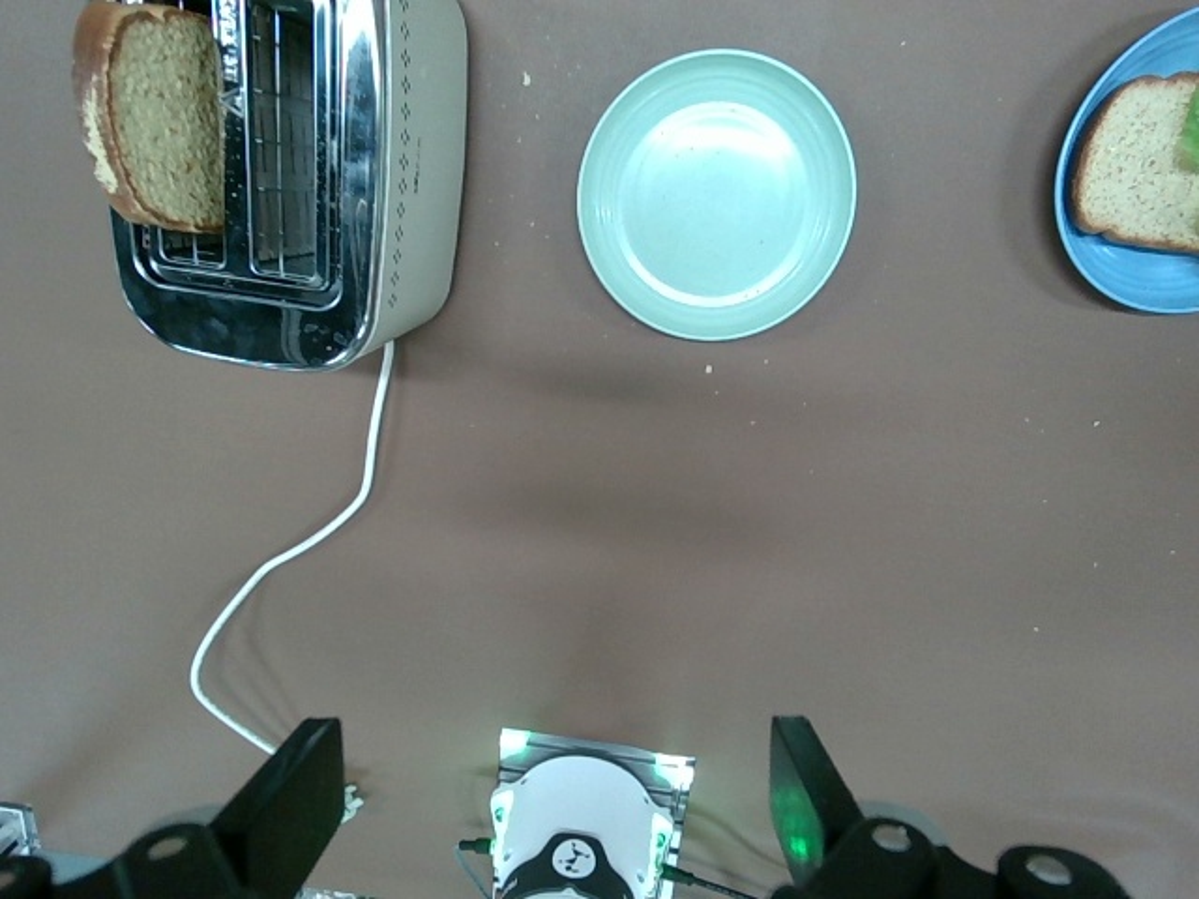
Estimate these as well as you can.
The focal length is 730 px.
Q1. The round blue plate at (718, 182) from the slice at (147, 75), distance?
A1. 36 centimeters

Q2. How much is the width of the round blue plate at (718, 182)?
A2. Something like 20 centimeters.

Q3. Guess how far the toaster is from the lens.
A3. It's roughly 37 centimeters from the lens.

